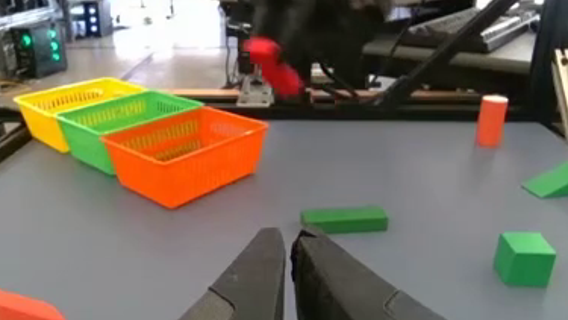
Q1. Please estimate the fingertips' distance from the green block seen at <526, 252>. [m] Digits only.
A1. 0.313

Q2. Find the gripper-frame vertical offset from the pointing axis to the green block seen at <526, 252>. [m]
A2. 0.119 down

